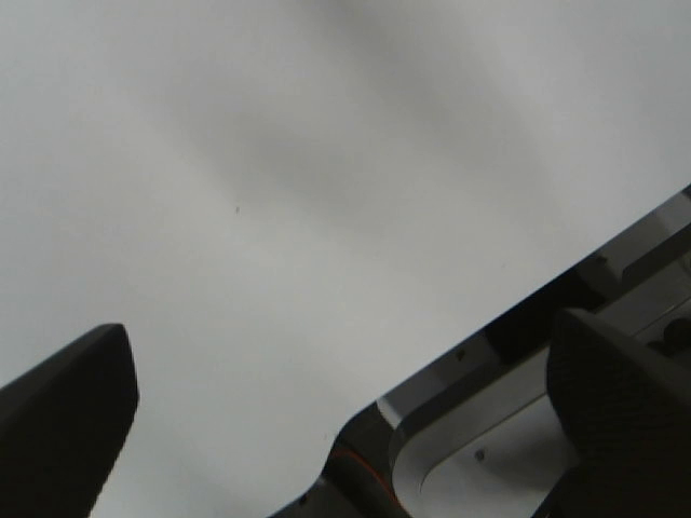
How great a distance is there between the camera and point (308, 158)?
0.929ft

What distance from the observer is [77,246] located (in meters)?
0.29

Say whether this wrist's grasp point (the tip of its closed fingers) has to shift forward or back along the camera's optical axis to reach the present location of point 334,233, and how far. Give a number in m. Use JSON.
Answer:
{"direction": "forward", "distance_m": 0.170}

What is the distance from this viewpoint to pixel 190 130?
0.28 m

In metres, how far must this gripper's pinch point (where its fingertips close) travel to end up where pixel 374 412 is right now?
0.21

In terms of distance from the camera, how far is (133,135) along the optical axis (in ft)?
0.91

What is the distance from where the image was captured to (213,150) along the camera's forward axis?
28.1 centimetres

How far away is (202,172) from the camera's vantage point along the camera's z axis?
0.28 meters

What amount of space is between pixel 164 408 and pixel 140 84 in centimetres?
17.9

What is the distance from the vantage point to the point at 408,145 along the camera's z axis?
11.19 inches

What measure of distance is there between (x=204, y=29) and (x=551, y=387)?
23.5 cm

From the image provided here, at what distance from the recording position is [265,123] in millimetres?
280

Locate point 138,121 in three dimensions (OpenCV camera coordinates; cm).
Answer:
(-10.6, -5.9, 27.7)

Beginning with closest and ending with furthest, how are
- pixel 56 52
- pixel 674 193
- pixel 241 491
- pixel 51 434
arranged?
pixel 51 434, pixel 56 52, pixel 674 193, pixel 241 491

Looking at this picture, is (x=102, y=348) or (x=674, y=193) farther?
(x=674, y=193)

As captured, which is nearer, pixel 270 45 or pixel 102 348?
pixel 102 348

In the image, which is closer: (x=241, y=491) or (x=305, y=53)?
(x=305, y=53)

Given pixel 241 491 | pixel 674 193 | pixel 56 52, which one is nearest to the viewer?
pixel 56 52

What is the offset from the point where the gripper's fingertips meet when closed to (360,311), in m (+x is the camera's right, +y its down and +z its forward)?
(0.009, 0.011, 0.179)

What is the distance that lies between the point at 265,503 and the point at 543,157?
0.26 m

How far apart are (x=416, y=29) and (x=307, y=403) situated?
0.21m

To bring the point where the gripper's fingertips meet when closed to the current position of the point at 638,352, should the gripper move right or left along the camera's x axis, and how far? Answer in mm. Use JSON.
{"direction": "right", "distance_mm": 53}

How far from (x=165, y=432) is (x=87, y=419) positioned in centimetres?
22.9

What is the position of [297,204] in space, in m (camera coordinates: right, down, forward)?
(-0.025, -0.017, 0.287)

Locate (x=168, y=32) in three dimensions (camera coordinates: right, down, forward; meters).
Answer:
(-0.088, -0.102, 0.271)

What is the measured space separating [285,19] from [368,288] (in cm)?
14.8

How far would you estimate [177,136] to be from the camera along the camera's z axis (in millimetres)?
279
